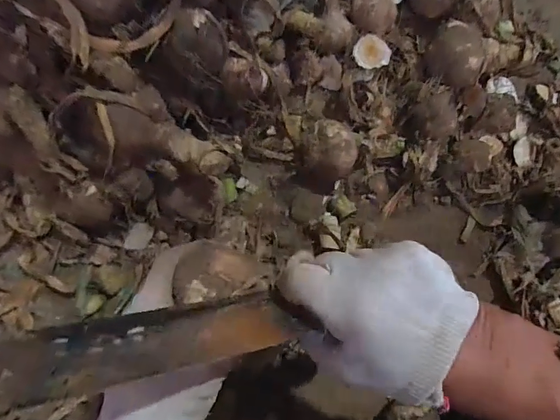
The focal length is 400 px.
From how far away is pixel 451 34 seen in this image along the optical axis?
0.39 m

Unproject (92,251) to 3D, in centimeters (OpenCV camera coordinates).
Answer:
(-19.2, 4.4, 45.1)

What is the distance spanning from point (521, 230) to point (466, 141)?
12.0 cm

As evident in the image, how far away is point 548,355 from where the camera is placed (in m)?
0.18

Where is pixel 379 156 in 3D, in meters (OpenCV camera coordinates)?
(0.113, -0.060, 0.429)

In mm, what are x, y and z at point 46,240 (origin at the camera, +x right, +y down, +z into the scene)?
(-236, 32, 454)

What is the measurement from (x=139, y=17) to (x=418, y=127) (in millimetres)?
280

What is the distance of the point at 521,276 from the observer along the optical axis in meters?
0.41

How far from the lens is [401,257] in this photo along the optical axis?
0.639ft

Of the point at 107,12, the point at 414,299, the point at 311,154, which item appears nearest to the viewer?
the point at 414,299

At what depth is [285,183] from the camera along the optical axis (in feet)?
1.47

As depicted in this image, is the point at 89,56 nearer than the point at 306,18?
Yes

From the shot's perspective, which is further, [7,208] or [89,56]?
[7,208]

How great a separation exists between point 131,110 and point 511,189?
0.40 metres

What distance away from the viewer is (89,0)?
0.32m

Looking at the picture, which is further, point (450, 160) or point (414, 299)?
point (450, 160)

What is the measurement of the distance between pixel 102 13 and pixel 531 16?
18.44 inches

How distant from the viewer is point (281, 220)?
0.44 m

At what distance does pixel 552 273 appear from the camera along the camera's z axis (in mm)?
389

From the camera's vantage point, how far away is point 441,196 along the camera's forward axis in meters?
0.44

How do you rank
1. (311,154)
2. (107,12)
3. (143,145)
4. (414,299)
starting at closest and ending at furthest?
(414,299)
(107,12)
(143,145)
(311,154)

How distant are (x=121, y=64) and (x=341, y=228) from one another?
10.00 inches

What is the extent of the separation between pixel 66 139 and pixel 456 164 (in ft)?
1.28
